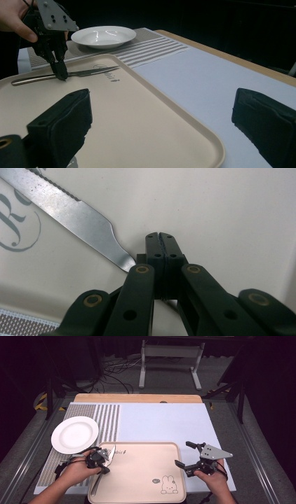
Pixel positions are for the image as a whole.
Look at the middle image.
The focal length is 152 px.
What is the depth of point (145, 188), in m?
0.110
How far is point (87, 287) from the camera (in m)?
0.104
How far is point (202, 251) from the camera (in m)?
0.119
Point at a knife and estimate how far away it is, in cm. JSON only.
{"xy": [75, 217], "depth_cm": 10.2}
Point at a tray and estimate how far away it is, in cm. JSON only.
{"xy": [216, 213], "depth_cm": 12.0}
